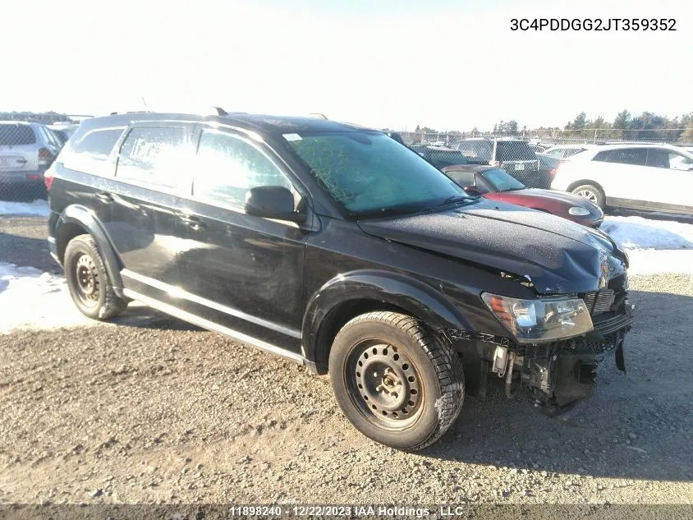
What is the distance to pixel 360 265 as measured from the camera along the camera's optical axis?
3.13 m

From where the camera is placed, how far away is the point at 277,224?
346 cm

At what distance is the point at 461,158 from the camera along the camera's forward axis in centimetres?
1361

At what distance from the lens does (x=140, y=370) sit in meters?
4.03

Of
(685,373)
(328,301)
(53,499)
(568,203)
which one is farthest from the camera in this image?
(568,203)

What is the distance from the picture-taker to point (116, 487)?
2735mm

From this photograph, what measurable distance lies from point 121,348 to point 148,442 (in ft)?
4.91

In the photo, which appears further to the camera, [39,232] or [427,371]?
[39,232]

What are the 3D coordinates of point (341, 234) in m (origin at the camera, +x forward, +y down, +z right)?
(3.23, -0.15, -0.03)

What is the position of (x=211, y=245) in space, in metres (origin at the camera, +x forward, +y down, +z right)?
(3.77, -0.10, -0.95)

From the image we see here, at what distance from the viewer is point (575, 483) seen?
2890 mm

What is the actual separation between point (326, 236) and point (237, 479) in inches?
56.8

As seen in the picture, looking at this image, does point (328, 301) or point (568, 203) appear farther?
point (568, 203)

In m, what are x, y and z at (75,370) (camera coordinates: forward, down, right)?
(4.01, 0.82, -2.02)

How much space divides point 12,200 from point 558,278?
1239 cm

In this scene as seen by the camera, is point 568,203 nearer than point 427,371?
No

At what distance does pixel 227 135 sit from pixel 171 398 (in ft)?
6.11

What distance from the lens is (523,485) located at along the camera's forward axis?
2.87 m

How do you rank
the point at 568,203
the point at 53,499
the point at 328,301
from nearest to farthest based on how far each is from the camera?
the point at 53,499 < the point at 328,301 < the point at 568,203

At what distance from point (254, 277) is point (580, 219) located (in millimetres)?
6149

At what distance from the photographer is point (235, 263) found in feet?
12.0

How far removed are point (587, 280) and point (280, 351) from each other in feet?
6.37

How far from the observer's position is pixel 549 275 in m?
2.84
